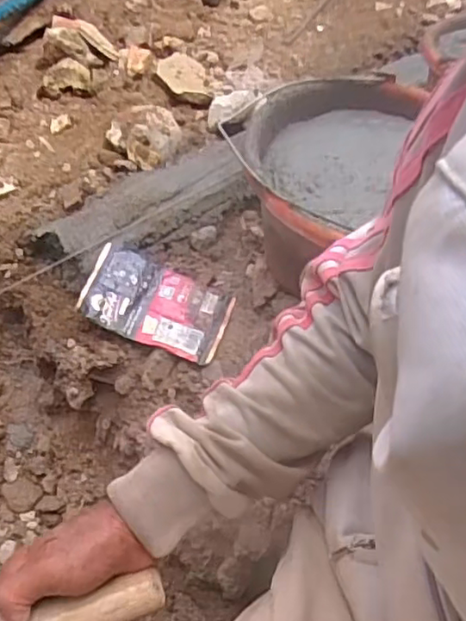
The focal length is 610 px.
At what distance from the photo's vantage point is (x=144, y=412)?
663 mm

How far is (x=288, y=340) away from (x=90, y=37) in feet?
2.263

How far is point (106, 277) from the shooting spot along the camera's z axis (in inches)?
26.70

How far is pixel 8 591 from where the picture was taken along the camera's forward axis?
0.367 metres

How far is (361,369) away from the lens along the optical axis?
421 mm

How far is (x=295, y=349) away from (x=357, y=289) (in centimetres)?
6.0

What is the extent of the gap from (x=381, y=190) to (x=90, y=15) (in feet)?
1.946

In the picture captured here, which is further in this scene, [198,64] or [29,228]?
[198,64]

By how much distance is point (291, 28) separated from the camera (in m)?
1.074

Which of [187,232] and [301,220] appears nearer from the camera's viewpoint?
[301,220]

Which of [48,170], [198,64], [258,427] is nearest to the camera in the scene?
[258,427]

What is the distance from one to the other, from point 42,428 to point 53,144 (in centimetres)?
38.5

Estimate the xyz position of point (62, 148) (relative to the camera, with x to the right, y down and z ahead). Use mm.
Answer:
(-233, -219, 822)

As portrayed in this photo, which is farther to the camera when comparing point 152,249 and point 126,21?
point 126,21

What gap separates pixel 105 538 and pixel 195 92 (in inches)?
27.25

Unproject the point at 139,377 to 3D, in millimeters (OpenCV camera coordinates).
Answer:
(-102, 74, 660)

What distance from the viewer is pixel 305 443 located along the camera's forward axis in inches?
17.16

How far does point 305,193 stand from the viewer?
60.2cm

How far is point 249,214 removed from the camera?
2.640ft

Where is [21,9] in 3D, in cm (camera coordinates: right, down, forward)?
(-30.5, -43.3, 87.4)

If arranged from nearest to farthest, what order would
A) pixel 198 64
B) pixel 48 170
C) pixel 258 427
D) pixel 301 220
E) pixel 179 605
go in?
1. pixel 258 427
2. pixel 301 220
3. pixel 179 605
4. pixel 48 170
5. pixel 198 64

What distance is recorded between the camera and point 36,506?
0.707m

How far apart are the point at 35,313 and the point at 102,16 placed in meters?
0.525
